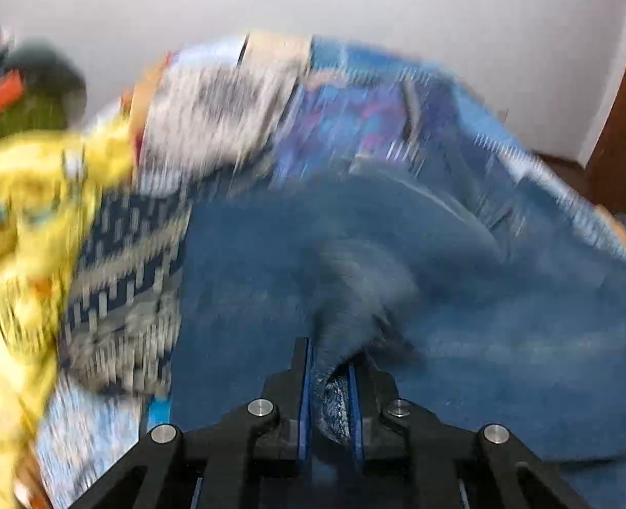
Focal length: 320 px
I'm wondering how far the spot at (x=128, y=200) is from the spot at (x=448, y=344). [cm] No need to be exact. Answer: 33 cm.
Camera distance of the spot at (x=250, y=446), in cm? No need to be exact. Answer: 6 cm.
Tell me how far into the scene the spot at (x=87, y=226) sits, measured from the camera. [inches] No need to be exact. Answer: 11 in.
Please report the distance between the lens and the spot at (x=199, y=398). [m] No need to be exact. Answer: 0.16 m.
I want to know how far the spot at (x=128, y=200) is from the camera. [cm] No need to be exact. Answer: 30 cm.
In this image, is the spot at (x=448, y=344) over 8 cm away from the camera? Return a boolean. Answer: True
